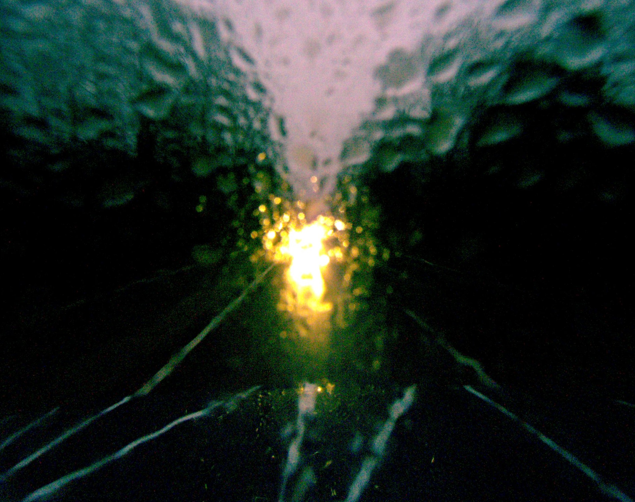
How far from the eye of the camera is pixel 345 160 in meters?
73.2

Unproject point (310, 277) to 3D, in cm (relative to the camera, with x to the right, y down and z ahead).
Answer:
(-23, 82, 960)

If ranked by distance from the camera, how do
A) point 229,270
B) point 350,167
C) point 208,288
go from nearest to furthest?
point 208,288, point 229,270, point 350,167

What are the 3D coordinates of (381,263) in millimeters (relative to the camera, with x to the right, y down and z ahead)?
(2679, 514, 13090)

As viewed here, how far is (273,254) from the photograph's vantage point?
2000 centimetres

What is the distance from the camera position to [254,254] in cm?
2119

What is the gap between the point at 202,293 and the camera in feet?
28.3

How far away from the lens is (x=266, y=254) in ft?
67.3

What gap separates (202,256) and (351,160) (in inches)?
2092

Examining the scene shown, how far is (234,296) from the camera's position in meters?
7.66

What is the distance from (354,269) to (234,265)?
659 centimetres

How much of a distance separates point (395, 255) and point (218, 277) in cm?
921

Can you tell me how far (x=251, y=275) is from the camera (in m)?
11.5

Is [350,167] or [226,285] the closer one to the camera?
[226,285]

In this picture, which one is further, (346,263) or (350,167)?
(350,167)

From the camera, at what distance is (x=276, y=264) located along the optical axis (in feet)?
46.1

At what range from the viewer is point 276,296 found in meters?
7.66

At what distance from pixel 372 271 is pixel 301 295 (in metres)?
3.99

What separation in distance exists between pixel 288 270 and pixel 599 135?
15340mm

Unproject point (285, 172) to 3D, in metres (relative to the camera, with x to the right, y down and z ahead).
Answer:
(-4.19, -10.13, 38.89)

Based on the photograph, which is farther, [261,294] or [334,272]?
[334,272]

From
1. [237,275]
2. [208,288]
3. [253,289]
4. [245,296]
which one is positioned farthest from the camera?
[237,275]

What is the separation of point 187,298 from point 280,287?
2442mm
